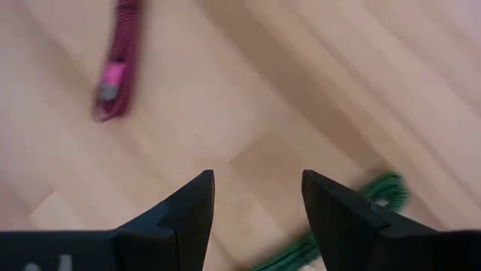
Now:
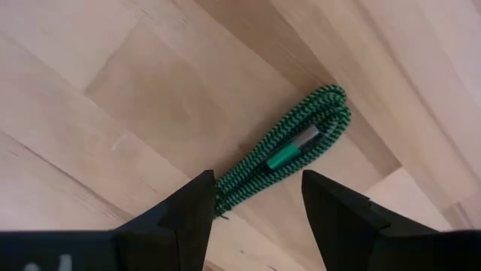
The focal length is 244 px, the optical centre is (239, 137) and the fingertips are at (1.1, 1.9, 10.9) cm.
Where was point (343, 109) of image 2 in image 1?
[402, 188]
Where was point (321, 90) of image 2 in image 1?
[384, 173]
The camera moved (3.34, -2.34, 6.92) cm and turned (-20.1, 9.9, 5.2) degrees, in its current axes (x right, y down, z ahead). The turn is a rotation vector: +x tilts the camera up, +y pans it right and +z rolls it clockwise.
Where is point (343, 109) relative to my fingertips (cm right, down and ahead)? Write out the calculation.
Same point in image 1: (402, 188)
Lens distortion: small
With the camera's turn undone = (402, 188) rotated by (20.1, -9.9, -5.2) degrees = (346, 89)
Shift in y = 89 - 109 = -20 px
Pixels from centre = 89 - 137 = -48 px
Depth = (focal length * move down - pixels from centre * move ahead) / shift = (244 * (-2.34) - (-48) * 6.92) / (-20) = (-570.96 - (-332.16)) / (-20) = -238.8 / (-20) = 11.9 cm
Right of the camera = (x - centre x) * depth / focal length = (343 - 239) * 11.9 / 244 = 5.1 cm
Down from the camera = (y - centre y) * depth / focal length = (109 - 137) * 11.9 / 244 = -1.4 cm
From the fingertips = (right, down, depth) - fingertips = (5.1, -1.4, 11.9) - (1.1, 1.9, 10.9) = (4.0, -3.3, 1.0) cm
If I closed now, would that point be between the fingertips? no
